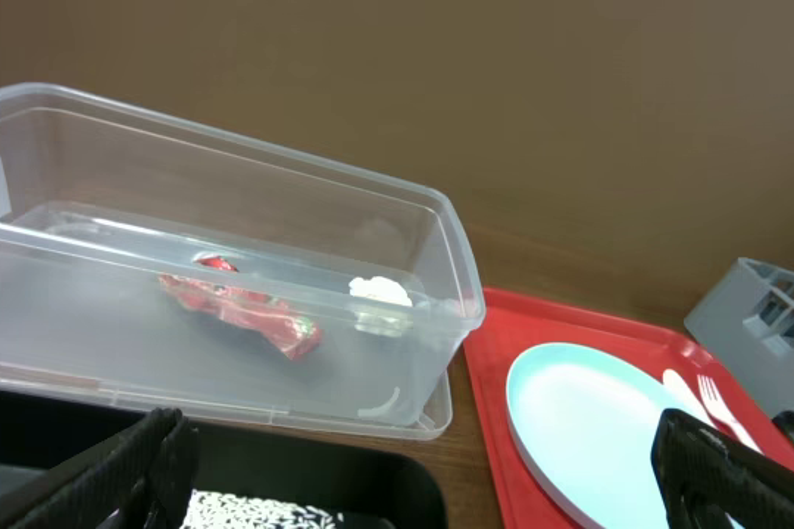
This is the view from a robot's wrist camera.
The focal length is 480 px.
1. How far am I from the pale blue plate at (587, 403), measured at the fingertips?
33.3 cm
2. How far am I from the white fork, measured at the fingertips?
44.9 cm
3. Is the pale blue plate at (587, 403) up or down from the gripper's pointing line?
down
